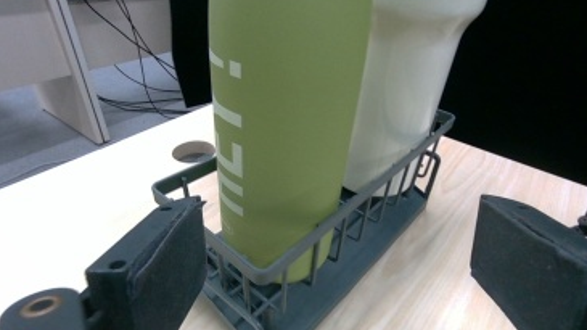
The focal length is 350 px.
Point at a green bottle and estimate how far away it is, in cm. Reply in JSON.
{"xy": [290, 39], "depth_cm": 12.7}
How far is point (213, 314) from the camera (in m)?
0.248
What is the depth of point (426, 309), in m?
0.265
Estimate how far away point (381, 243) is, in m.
0.297
